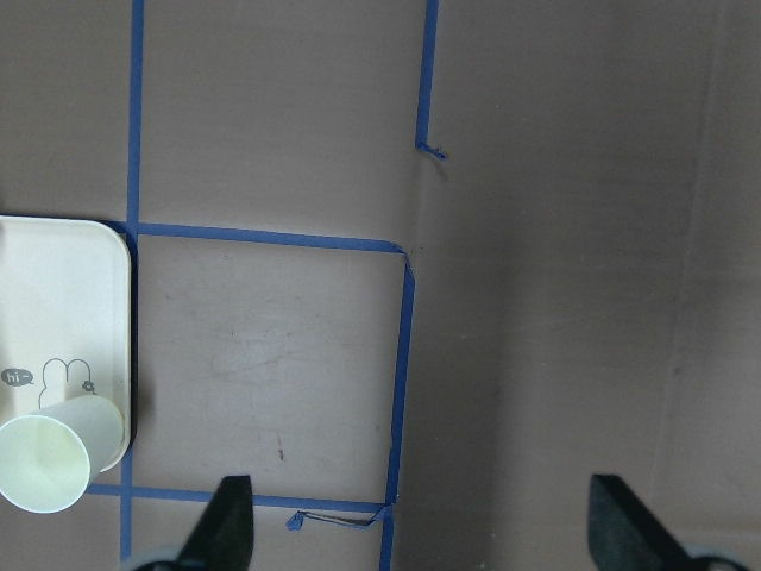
1. Suppose a camera move to centre the cream plastic tray at (64, 268) is too large. Which side of centre will the cream plastic tray at (64, 268) end up on, right or left?
a. right b. left
a
2. Moving the white cup at (56, 446) away from the photo's centre by pushing: which side is the pusher on, left or right?
a. right b. left
a
